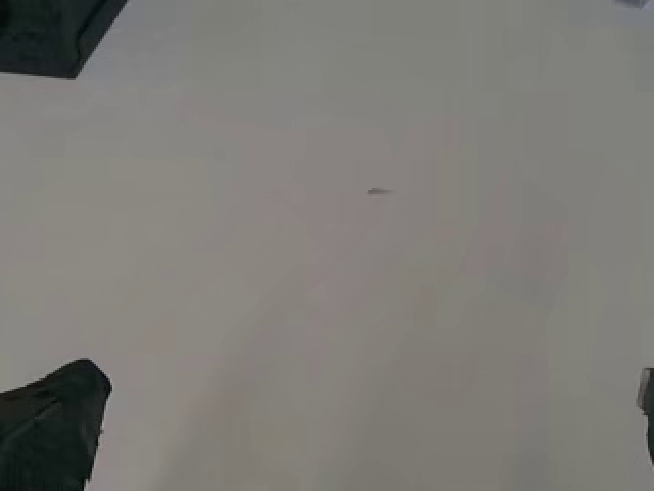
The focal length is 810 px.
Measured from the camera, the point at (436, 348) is 20 cm away.
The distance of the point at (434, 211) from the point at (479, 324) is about 4 cm.
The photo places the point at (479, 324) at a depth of 20 cm.
